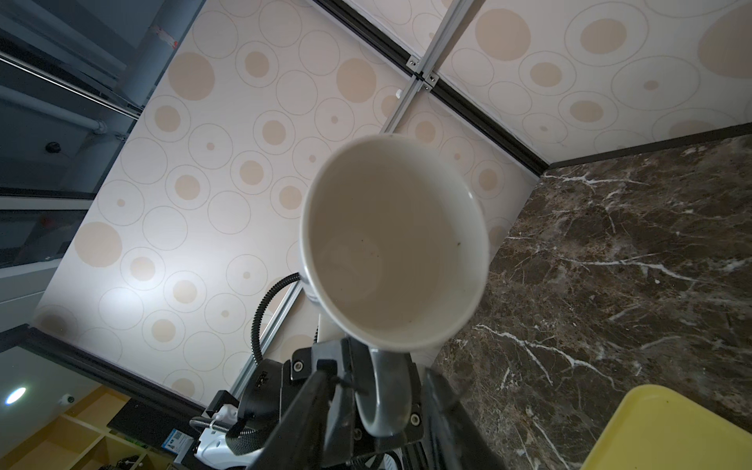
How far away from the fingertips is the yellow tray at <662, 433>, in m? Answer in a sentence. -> The gap between the jaw tips and the yellow tray at <662, 433> is about 0.396 m.
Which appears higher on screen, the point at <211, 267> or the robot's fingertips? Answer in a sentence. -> The point at <211, 267> is higher in the picture.
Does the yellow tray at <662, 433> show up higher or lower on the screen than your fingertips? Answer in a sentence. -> In the photo, the yellow tray at <662, 433> appears lower than the fingertips.
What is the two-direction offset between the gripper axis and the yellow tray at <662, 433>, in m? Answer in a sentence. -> The in-plane displacement from the gripper axis to the yellow tray at <662, 433> amounts to 0.313 m to the right and 0.223 m down.
